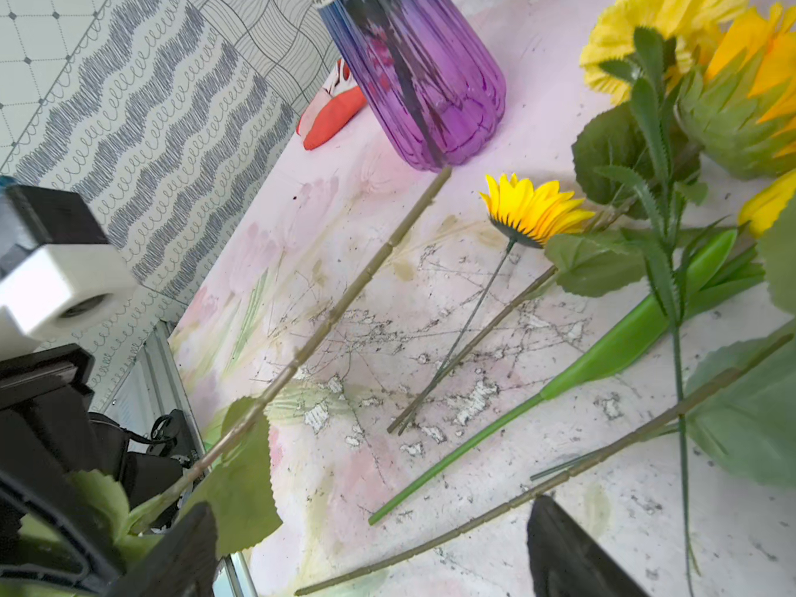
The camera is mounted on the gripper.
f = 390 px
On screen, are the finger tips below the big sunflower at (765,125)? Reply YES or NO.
YES.

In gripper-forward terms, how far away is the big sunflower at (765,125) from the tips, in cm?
12.9cm ahead.

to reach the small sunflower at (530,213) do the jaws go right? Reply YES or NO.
YES.

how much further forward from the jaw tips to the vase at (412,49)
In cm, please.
Looks like 25.5cm.

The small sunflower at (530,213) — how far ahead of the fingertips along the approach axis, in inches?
About 7.1in.

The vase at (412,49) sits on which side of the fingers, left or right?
Right, judging by the image.

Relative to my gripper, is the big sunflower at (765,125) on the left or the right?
I'm going with right.

